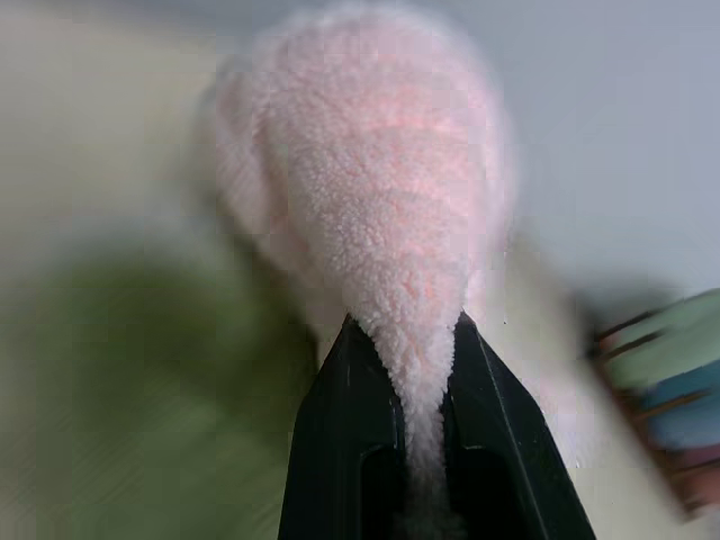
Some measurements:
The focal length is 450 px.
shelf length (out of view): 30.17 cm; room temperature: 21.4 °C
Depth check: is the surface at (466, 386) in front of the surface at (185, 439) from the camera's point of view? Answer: yes
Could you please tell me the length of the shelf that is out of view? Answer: The shelf is 30.17 cm long.
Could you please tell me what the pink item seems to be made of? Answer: It seems to be made of a soft, fleecy fabric.
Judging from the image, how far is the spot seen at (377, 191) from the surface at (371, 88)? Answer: Roughly 2.6 cm in a straight line.
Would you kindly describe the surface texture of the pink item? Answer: It has a fluffy, nubby texture with short, fine tufts.
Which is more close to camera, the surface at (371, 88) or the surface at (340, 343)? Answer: The surface at (340, 343) sits closer.
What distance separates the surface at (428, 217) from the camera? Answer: 7.7 cm, roughly.
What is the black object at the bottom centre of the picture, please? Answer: It appears to be the pair of jaws of a gripper.
